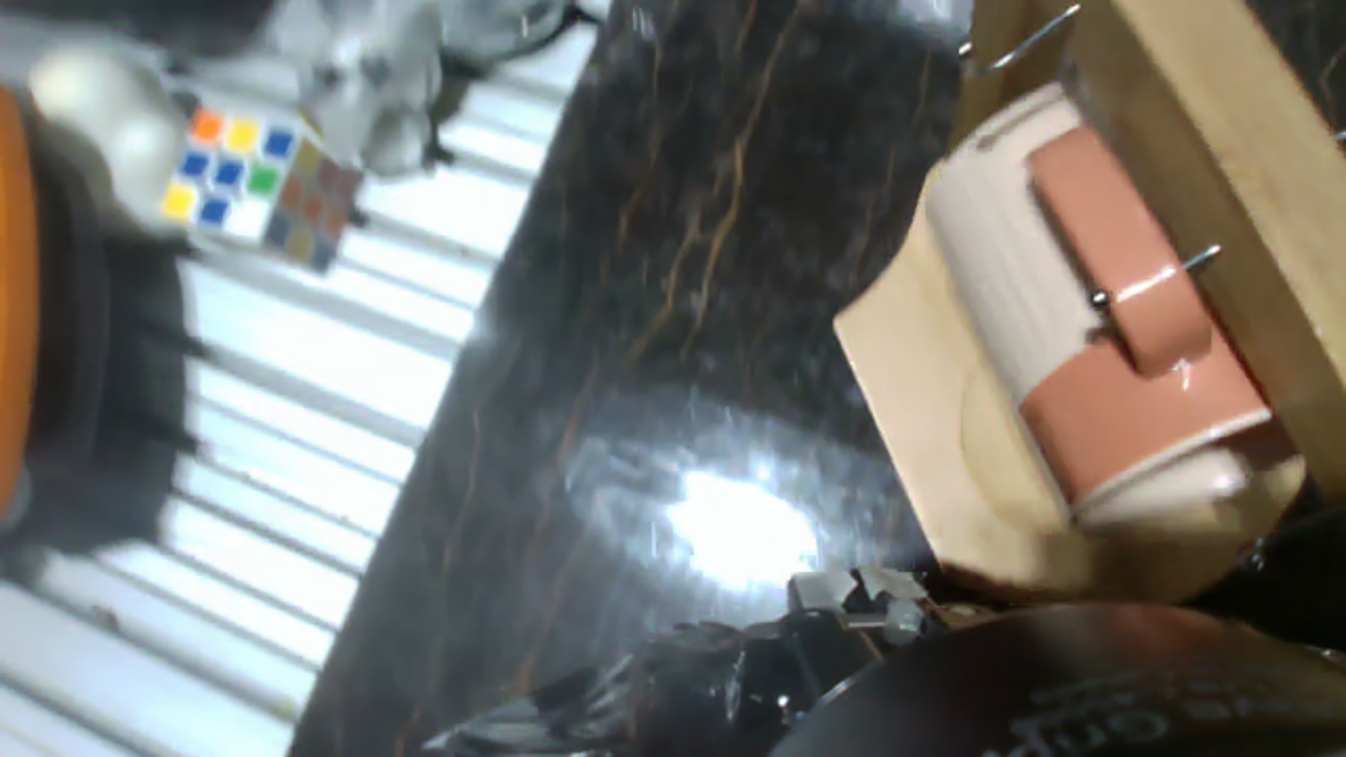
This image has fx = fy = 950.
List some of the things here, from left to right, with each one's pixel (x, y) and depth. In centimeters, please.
orange round object: [19, 274], 38.4 cm
white round object: [110, 116], 44.1 cm
rubik's cube: [270, 186], 42.0 cm
wooden mug rack: [1206, 116], 18.3 cm

